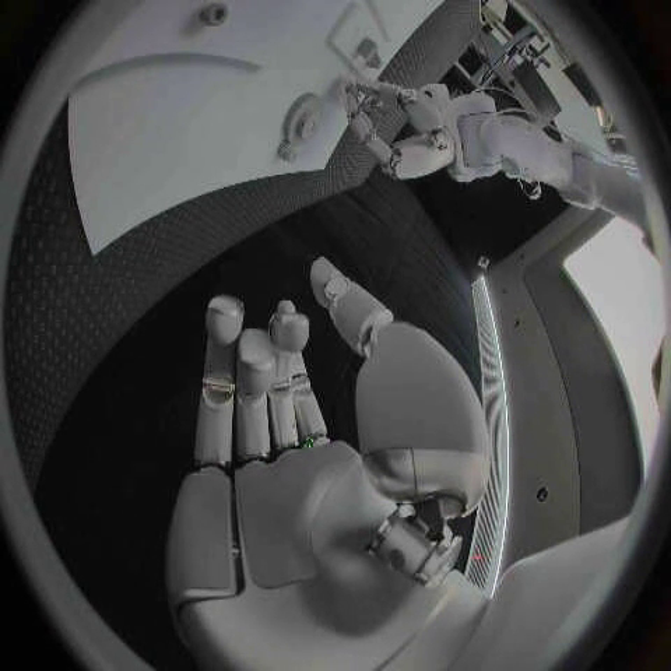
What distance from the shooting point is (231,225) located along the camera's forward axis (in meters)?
0.237

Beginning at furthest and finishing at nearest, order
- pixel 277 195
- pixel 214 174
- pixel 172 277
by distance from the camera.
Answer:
pixel 277 195
pixel 172 277
pixel 214 174

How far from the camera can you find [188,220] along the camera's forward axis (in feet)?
0.521

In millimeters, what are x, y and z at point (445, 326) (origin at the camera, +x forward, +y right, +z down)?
(1478, 988, -45)

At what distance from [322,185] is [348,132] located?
129 mm

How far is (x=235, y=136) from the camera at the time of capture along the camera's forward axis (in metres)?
0.131

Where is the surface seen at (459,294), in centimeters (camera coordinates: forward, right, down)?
(184.6, 144.4, -35.2)

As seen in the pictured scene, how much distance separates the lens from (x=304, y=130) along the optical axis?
0.589ft

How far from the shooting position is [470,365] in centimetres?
152.1

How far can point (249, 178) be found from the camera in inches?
7.67

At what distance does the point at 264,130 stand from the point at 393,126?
503 mm

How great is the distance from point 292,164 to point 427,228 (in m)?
2.245

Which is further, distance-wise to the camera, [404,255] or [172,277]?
[404,255]

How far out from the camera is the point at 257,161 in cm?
18.4

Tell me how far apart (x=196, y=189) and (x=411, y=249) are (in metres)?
1.788

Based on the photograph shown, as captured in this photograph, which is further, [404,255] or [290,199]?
[404,255]

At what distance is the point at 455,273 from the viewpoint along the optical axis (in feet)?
6.511

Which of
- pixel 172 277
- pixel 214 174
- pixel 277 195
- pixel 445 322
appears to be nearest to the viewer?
pixel 214 174

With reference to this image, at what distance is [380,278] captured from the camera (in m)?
1.257

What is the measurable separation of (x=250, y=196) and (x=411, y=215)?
213.8 centimetres

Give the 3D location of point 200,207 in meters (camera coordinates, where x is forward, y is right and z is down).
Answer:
(0.164, -0.149, -0.113)

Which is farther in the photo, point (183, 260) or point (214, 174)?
point (183, 260)

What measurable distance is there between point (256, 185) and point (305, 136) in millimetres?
87
